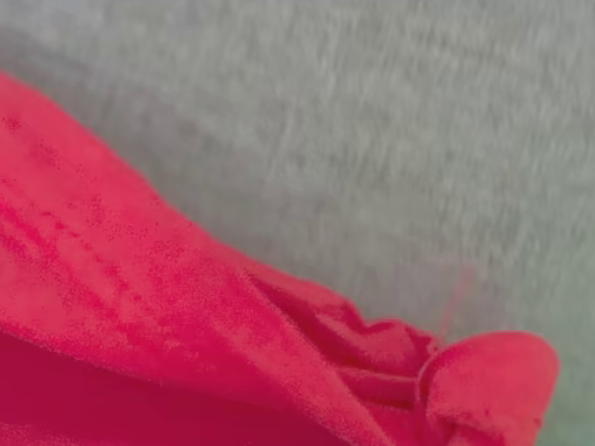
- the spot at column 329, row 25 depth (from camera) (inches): 4.3
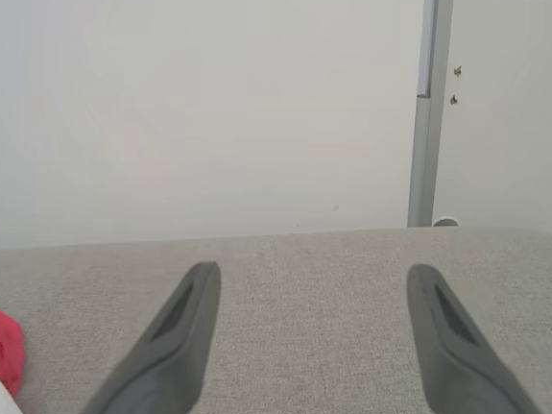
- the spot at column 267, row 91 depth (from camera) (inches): 22.5
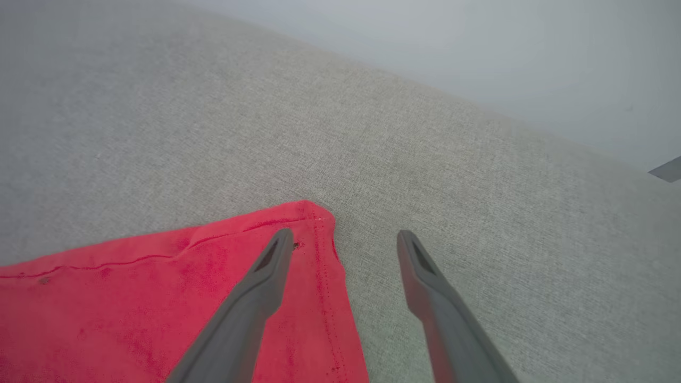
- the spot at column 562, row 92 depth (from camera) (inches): 12.8
